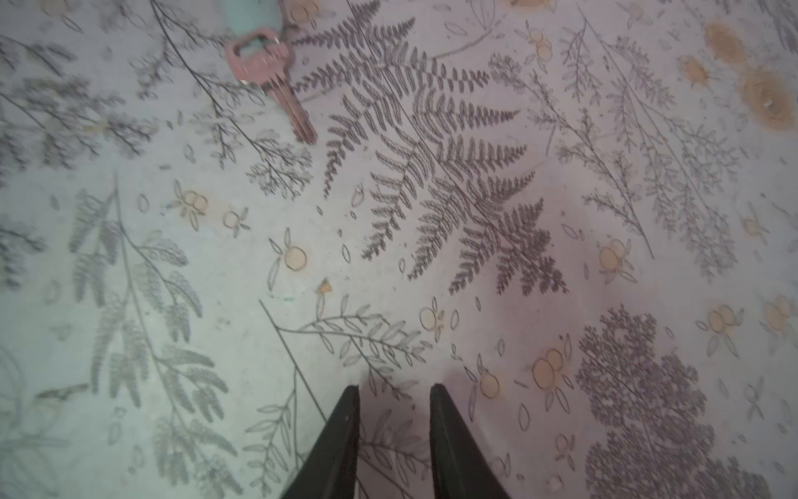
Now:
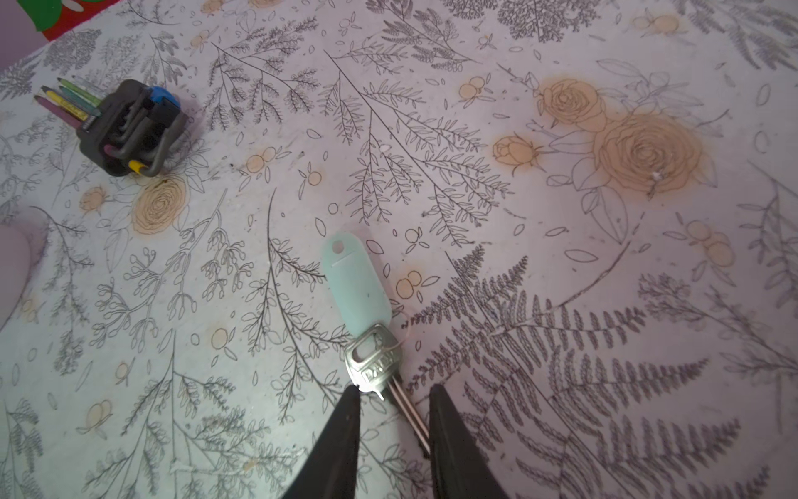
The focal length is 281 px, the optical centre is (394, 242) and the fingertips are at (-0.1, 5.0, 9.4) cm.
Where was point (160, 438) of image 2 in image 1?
out of view
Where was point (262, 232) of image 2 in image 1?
out of view
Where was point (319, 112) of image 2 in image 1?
out of view
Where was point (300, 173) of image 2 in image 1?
out of view
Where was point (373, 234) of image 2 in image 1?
out of view
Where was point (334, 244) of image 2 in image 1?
out of view
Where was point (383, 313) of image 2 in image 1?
[273, 21]
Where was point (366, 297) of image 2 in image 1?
[257, 3]
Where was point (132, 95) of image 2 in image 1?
out of view
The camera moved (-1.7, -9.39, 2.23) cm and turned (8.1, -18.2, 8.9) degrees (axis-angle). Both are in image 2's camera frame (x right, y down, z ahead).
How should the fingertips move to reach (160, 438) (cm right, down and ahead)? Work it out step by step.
In image 1: out of view, so can't triangulate
Estimated depth ≈ 12.7 cm
Right of the camera ≈ -10.6 cm
Down from the camera ≈ 8.3 cm
From the fingertips = (right, down, depth) − fingertips = (-10.6, 8.3, 12.7) − (-0.1, 5.0, 9.4) = (-10.5, 3.3, 3.3) cm
Is that point where the fingertips would close? no
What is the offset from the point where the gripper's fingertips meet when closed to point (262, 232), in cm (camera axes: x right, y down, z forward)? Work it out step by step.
In image 1: out of view, so can't triangulate
Estimated depth ≈ 15.2 cm
Right of the camera = (x − centre x) × depth / focal length = (262 − 394) × 15.2 / 281 = -7.1 cm
Down from the camera = (y − centre y) × depth / focal length = (232 − 242) × 15.2 / 281 = -0.5 cm
From the fingertips = (right, down, depth) − fingertips = (-7.1, -0.5, 15.2) − (-0.1, 5.0, 9.4) = (-7.0, -5.5, 5.8) cm
Is that point where the fingertips would close? no
